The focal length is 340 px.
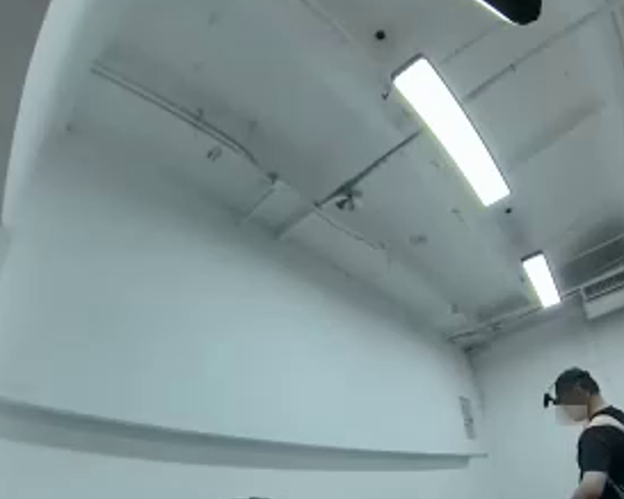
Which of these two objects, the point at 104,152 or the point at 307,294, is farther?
the point at 307,294

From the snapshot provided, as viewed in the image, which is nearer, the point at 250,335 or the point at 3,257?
the point at 3,257

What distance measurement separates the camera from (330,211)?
248.7cm

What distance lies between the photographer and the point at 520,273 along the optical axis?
3.727m

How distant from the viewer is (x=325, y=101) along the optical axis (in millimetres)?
2094

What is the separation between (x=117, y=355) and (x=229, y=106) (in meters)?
1.548

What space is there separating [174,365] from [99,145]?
138.4 cm

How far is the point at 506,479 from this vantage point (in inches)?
143.51

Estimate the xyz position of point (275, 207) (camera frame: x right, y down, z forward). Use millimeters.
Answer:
(-248, -298, 2447)

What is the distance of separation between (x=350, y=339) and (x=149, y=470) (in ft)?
5.960

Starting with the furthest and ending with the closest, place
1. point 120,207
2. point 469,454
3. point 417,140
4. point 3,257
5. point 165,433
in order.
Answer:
point 469,454, point 417,140, point 120,207, point 165,433, point 3,257

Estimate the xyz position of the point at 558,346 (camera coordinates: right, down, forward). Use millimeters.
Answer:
(3197, 1055, 4004)

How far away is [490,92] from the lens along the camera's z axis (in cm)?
223.4

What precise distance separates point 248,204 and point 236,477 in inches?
69.00

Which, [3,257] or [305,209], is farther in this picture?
[305,209]

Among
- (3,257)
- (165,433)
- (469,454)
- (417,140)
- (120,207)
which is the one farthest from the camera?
(469,454)

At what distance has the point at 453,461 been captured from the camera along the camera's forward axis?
3282mm

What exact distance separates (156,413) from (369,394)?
1.725 metres

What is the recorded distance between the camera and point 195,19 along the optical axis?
5.349 feet

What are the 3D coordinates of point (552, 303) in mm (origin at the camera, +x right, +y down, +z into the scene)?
(2495, 432, 3347)

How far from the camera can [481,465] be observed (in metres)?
3.738

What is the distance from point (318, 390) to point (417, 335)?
1.907 metres

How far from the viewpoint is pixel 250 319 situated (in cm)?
198.6
